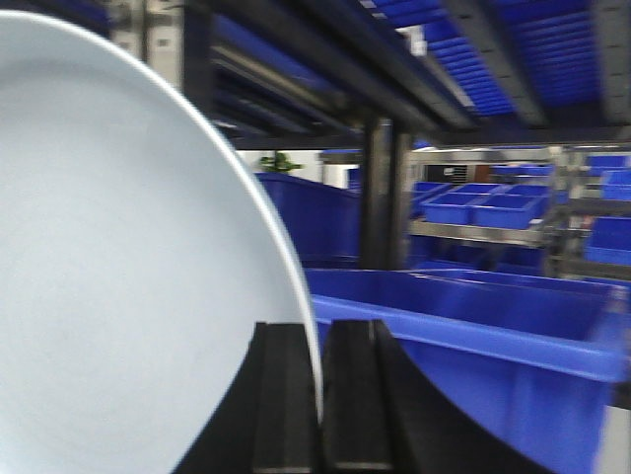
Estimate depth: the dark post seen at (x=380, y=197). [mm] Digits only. 1021
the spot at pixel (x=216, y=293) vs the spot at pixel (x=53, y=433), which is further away spot at pixel (x=53, y=433)
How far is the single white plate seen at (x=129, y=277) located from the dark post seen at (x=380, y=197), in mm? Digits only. 898
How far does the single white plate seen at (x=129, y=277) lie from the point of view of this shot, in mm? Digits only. 146
